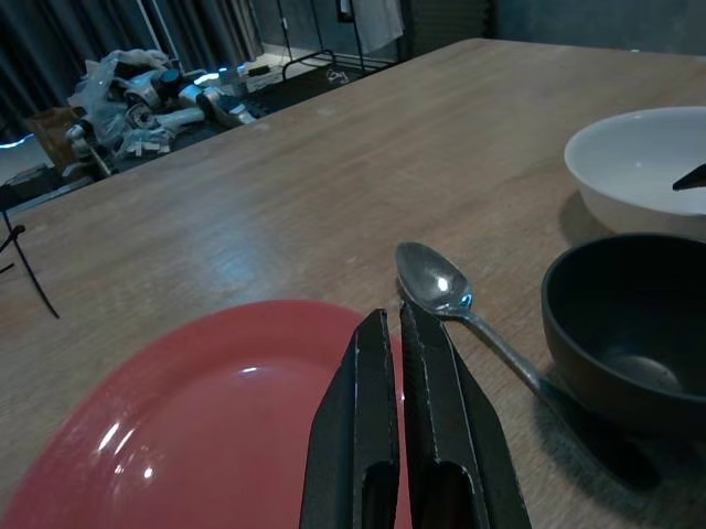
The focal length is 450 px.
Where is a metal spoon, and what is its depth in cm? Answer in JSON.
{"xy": [430, 278], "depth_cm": 28.7}
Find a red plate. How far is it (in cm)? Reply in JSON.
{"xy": [190, 440], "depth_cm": 23.0}
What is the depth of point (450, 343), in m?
0.09
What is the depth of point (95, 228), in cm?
45.9
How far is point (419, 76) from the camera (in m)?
0.66
